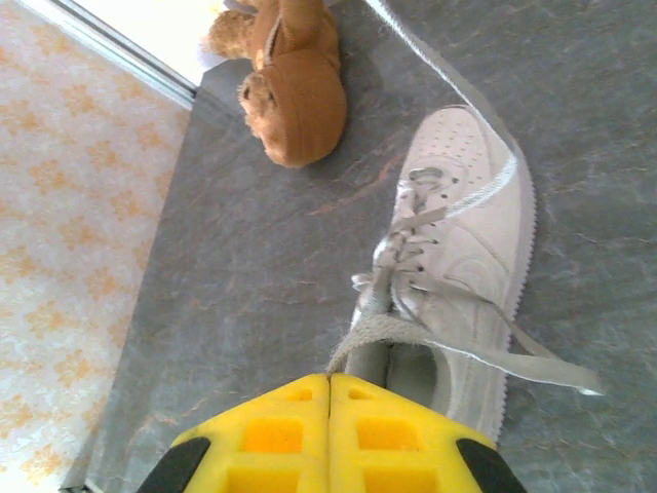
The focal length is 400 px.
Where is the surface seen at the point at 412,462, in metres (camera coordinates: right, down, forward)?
(0.012, 0.033, 0.059)

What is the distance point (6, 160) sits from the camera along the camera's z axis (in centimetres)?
59.2

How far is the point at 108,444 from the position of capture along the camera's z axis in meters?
0.579

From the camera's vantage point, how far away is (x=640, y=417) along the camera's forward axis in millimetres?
231

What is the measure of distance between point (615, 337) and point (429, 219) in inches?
5.37

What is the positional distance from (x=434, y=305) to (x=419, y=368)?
0.197 feet

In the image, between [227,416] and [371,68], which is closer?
[227,416]

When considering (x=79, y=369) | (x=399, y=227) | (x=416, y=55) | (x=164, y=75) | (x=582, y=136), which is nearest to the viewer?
(x=399, y=227)

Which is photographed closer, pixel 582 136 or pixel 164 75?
pixel 582 136

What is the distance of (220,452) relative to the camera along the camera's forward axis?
6.1 centimetres

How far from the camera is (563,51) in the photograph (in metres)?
0.327

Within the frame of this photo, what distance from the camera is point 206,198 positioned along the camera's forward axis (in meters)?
0.612

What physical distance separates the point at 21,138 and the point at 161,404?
45.6cm

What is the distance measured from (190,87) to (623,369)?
2.698 ft

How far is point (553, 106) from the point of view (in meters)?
0.318

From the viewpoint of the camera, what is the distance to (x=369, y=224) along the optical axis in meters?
0.399

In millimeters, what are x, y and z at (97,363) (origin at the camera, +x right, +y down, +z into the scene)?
(-400, 204, 675)

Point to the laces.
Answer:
(361,331)
